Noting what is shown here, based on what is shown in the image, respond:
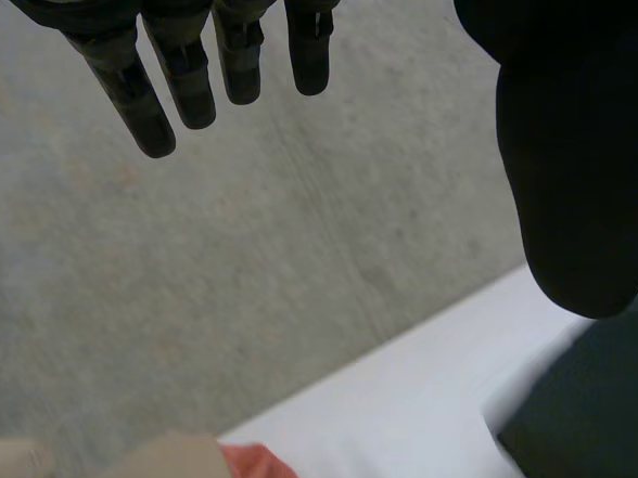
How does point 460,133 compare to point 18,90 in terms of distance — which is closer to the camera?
point 18,90

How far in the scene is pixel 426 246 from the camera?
0.710 m

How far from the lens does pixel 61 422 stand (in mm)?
595

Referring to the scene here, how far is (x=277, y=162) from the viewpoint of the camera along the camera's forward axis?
0.667 meters

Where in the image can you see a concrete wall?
(245,253)

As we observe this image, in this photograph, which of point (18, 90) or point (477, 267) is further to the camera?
point (477, 267)

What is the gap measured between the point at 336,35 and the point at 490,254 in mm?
449

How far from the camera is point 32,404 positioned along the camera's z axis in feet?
1.933

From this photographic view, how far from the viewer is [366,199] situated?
2.271 feet

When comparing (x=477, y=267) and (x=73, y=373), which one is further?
(x=477, y=267)

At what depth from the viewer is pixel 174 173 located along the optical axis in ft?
2.088

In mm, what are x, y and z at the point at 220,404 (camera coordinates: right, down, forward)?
(-148, 251, 637)

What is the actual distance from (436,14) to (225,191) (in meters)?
0.471

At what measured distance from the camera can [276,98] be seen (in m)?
0.670

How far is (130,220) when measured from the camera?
622 mm

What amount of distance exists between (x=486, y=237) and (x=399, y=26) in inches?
15.24

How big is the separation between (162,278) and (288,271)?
0.613 ft

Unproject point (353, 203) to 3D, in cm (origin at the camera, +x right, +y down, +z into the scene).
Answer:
(5.5, -5.7, 68.8)
